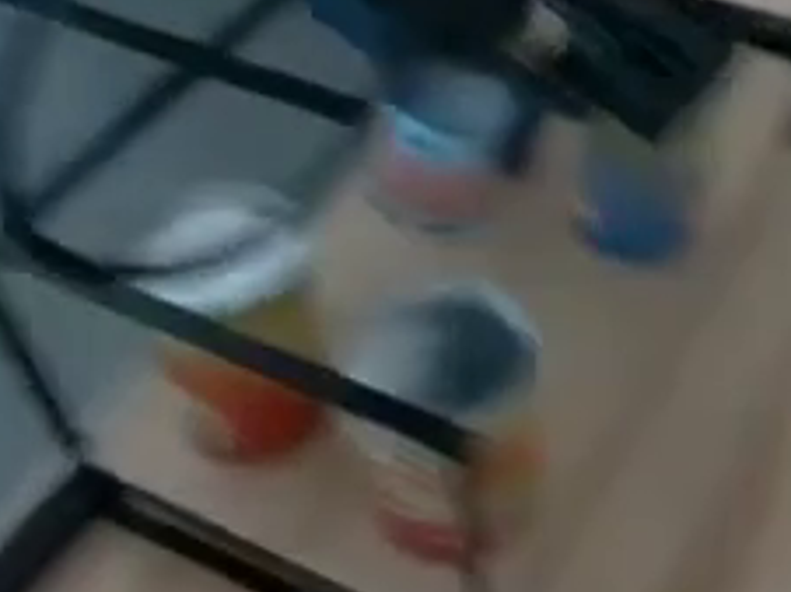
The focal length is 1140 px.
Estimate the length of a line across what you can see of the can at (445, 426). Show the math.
True size ≈ 10.7 cm
Edge pixels: (440, 289), (450, 562)
Size in the image = √((450 - 440)² + (562 - 289)²) = 273 px
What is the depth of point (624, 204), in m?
0.521
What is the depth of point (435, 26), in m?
0.331
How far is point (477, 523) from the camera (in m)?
0.362
